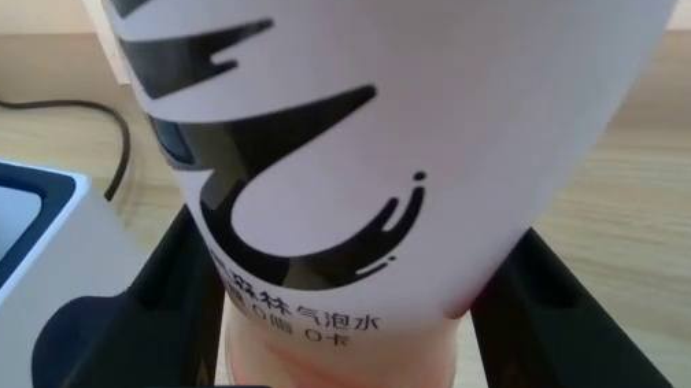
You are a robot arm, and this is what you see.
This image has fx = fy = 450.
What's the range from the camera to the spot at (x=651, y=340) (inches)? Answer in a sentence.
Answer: The camera sees the spot at (x=651, y=340) at a depth of 7.1 inches.
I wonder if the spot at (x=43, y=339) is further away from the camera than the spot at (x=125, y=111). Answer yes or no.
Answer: No
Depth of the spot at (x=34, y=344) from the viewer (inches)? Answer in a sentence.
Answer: The z-distance from the camera to the spot at (x=34, y=344) is 5.2 inches.
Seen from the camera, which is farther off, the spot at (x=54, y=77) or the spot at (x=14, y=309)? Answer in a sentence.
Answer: Looking at the spot at (x=54, y=77) and the spot at (x=14, y=309), the one further back is the spot at (x=54, y=77).
